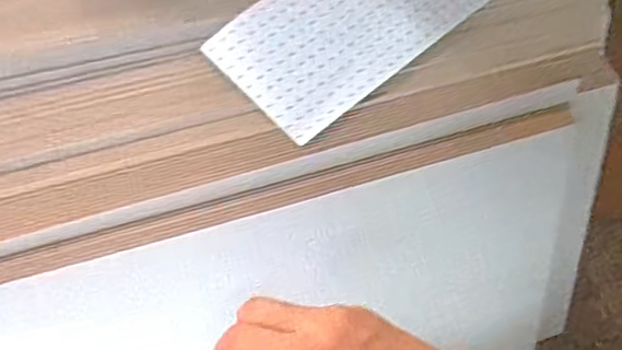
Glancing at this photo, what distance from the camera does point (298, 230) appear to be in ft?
2.526

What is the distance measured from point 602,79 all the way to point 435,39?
0.495ft

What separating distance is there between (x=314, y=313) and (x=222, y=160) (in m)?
0.447

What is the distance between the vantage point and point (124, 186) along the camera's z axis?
70.2cm

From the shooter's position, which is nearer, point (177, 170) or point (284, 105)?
point (284, 105)

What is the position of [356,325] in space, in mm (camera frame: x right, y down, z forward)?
(18, 60, 271)

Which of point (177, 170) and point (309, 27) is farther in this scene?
point (177, 170)

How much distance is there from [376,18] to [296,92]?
0.346ft

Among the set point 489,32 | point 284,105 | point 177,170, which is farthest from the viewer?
point 177,170

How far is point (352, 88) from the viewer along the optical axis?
0.568m

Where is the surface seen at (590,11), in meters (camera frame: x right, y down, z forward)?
(0.268, -0.157, 0.663)

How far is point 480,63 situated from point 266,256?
33.1cm

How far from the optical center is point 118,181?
0.701m

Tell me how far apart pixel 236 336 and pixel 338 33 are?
36.5 cm

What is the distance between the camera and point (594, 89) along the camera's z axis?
0.603m

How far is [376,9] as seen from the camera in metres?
0.602

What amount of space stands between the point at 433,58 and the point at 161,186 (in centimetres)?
30.7

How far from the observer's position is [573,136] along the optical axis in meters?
0.623

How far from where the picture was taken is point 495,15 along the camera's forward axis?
618 mm

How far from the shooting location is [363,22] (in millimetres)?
597

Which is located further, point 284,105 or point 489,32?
point 489,32

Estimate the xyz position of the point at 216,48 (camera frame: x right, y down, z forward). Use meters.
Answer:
(-0.078, -0.104, 0.567)

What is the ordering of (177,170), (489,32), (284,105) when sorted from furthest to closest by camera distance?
(177,170) > (489,32) > (284,105)
